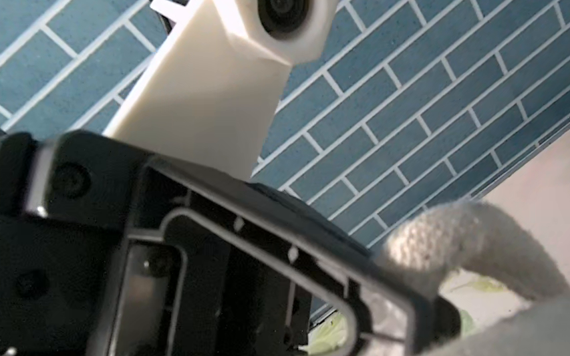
Is pixel (82, 213) located more distant from the camera compared to pixel (8, 107)?
=> No
At what distance from the camera does pixel (385, 319) appear?
=> 0.076 m
distance camera pixel (260, 81)
=> 0.141 m
Depth to pixel (125, 31), please.
=> 0.497 m
Pixel (353, 131) closer than pixel (136, 326)?
=> No
What's the as-the-crow-flies distance from pixel (260, 81) to pixel (125, 31)?
=> 0.400 m
